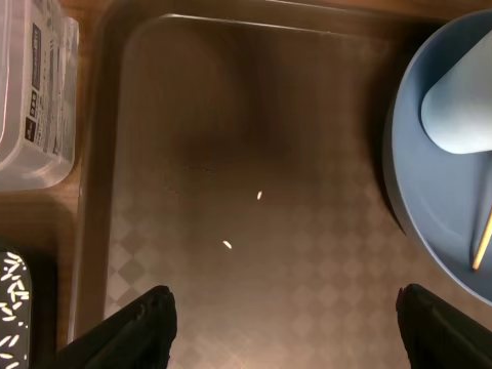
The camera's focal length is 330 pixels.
How far must you still advance to be level with the large blue plate at <442, 183> (inches)? Reply in plain English.
Looks like 6.0 inches.

how much do we shift the wrist sideways to center the fingers on the large blue plate at <442, 183>
[inches] Reply in plain English.
That's 4.7 inches to the right.

